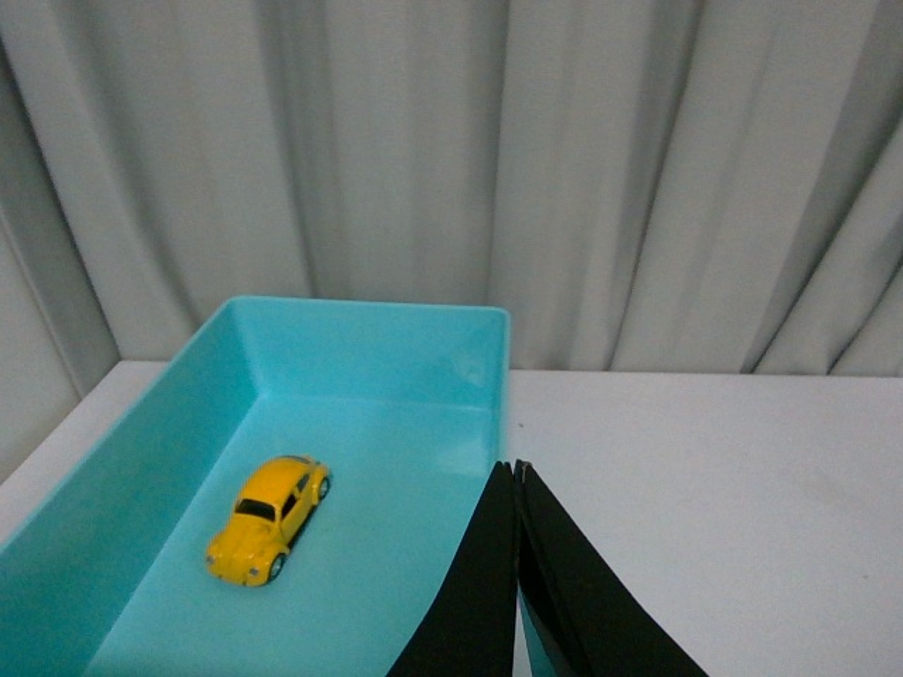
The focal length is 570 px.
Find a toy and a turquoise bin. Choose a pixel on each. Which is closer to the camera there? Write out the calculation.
Toy: at (277, 499), depth ≈ 36.3 cm
Turquoise bin: at (256, 370), depth ≈ 50.8 cm
Compare the depths: 36.3 < 50.8
Closer: toy
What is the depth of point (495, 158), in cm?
44.6
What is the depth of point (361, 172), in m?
0.45
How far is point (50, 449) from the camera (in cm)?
47.2
